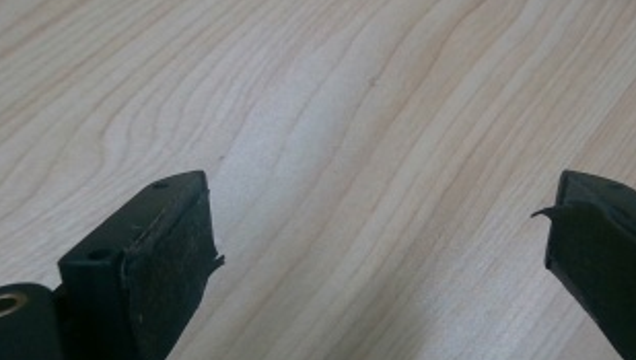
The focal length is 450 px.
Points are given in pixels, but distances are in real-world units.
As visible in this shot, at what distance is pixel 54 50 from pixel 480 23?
0.530 ft

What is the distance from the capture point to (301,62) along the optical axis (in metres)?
0.168

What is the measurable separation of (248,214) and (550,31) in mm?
151

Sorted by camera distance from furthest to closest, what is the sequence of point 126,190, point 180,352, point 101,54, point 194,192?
point 101,54, point 126,190, point 180,352, point 194,192

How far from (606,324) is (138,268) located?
0.085m

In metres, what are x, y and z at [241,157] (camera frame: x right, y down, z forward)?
(-0.025, -0.007, 0.150)

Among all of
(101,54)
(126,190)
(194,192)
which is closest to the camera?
(194,192)

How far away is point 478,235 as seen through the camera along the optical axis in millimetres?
143

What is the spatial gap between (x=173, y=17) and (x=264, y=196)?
0.264 ft

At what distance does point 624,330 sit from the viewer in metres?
0.074

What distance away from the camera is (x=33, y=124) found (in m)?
0.149

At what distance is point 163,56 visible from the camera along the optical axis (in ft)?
0.542

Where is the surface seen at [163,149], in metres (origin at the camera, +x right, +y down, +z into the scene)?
(-0.049, -0.010, 0.149)

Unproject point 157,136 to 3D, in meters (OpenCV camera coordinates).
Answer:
(-0.052, -0.014, 0.151)

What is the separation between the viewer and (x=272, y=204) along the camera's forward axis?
0.468 ft

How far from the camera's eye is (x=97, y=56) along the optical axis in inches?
6.42

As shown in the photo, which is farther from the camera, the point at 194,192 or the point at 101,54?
the point at 101,54

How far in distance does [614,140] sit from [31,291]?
187mm

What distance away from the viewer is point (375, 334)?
0.127m

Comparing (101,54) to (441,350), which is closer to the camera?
(441,350)

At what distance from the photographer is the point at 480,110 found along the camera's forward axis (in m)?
0.166
